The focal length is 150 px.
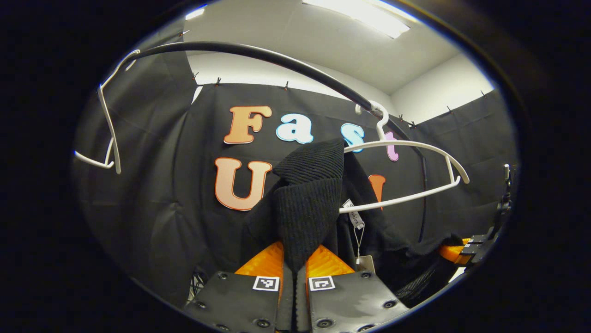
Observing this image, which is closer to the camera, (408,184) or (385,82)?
(408,184)

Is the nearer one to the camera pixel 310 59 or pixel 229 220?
pixel 229 220

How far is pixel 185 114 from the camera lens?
0.77 metres

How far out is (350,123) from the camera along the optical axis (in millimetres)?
1021

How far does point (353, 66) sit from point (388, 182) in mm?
1918

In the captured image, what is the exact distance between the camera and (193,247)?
0.66 metres

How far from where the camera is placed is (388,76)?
1.46m

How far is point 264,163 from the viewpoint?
85.9 cm

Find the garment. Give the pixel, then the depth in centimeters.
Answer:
(306,204), 10.7 centimeters

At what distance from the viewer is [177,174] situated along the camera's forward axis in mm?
700

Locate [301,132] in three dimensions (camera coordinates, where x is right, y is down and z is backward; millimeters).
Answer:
(46, -263, -944)

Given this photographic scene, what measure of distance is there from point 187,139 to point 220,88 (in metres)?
0.53

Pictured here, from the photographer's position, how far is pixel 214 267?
2.274ft

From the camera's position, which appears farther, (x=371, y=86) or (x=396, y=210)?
(x=371, y=86)

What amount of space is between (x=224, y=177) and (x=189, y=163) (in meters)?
0.27

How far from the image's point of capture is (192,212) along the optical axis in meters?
0.73

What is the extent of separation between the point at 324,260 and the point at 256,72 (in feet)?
5.07

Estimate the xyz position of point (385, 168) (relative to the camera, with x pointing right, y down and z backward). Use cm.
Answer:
(62.4, -0.1, -88.3)
